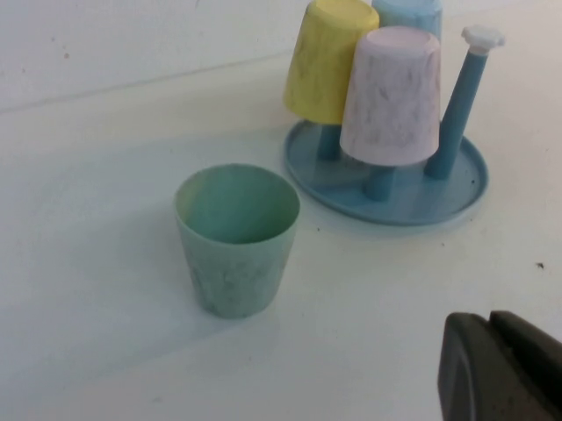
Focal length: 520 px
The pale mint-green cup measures 6.7 cm across.
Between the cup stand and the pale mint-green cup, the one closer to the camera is the pale mint-green cup.
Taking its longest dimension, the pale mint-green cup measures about 9.8 cm.
